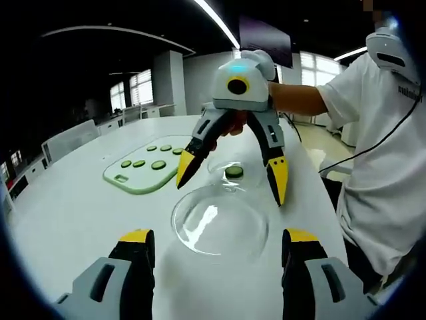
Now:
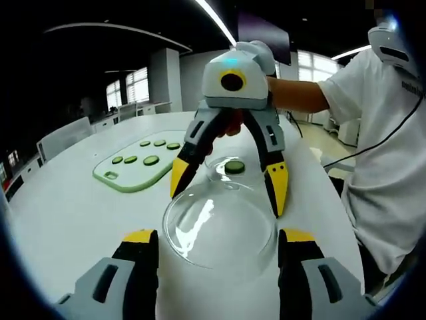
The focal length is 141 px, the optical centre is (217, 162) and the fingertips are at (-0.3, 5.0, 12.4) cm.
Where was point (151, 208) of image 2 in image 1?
[158, 208]
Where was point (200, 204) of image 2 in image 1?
[203, 204]
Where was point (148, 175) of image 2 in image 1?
[156, 178]
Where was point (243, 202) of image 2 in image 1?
[242, 203]
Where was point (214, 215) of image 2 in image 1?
[217, 214]
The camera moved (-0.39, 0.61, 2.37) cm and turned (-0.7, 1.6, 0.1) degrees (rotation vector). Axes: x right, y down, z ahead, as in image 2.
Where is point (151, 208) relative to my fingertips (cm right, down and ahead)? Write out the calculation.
In image 1: (158, 208)
Lens distortion: too large to triangulate
Estimated depth ≈ 14.9 cm
Right of the camera ≈ -7.9 cm
Down from the camera ≈ 5.5 cm
From the fingertips = (right, down, depth) - fingertips = (-7.9, 5.5, 14.9) - (-0.3, 5.0, 12.4) = (-7.6, 0.5, 2.5) cm
Between the fingers? no
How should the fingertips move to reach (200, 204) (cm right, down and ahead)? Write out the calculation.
In image 1: (203, 204)
Lens distortion: small
Without the rotation = (203, 204) rotated by (0.7, -1.6, -0.1) degrees = (199, 202)
Disparity in y = 202 - 204 = -2 px, too small to triangulate
Estimated depth ≈ 15.6 cm
Right of the camera ≈ -2.0 cm
Down from the camera ≈ 4.8 cm
From the fingertips = (right, down, depth) - fingertips = (-2.0, 4.8, 15.6) - (-0.3, 5.0, 12.4) = (-1.7, -0.2, 3.2) cm
Between the fingers? no
